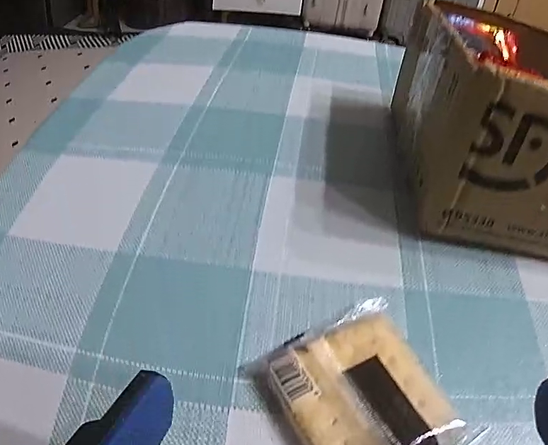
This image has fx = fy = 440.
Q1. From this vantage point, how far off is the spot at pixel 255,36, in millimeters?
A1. about 449 mm

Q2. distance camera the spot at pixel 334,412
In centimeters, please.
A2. about 15.0 cm

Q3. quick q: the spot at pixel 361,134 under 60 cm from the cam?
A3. yep

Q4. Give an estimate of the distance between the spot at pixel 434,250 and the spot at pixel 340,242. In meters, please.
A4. about 0.055 m

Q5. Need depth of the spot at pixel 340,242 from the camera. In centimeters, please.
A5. about 23.6 cm

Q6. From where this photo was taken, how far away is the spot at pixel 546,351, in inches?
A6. about 7.3 in

